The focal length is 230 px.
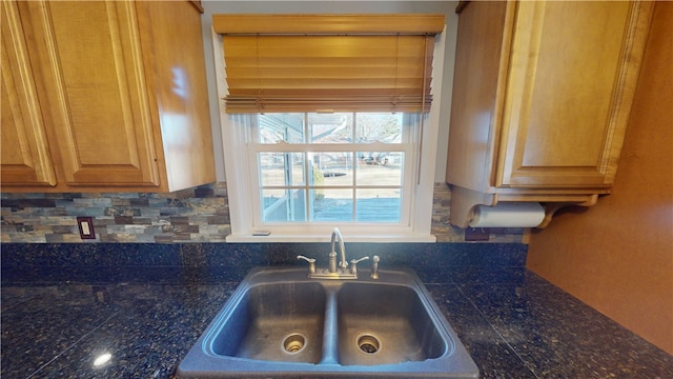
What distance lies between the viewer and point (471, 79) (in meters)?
0.90

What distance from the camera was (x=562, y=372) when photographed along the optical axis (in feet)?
2.03

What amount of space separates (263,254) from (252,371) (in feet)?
1.90

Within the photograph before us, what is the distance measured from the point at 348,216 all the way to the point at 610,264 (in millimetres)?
1012

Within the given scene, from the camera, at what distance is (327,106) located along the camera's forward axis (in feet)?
3.25

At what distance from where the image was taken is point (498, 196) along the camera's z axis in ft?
2.72

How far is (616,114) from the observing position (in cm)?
75

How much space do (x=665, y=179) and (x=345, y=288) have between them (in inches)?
43.2

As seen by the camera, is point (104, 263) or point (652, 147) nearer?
point (652, 147)

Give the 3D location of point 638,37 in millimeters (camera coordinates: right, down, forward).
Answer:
(940, -473, 708)

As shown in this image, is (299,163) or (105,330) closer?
(105,330)

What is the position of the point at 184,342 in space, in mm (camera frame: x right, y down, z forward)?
(-478, 481, 716)

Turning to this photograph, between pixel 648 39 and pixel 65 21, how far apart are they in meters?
1.84

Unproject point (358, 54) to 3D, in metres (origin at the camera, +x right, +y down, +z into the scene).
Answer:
(0.09, -0.57, 0.97)

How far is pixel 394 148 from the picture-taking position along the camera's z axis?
115cm

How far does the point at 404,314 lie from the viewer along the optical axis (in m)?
1.01

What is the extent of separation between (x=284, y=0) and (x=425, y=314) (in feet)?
4.71

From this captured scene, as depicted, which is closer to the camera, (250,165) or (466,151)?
(466,151)

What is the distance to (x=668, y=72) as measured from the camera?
2.18 feet

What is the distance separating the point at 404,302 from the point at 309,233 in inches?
21.8

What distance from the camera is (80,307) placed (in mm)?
891
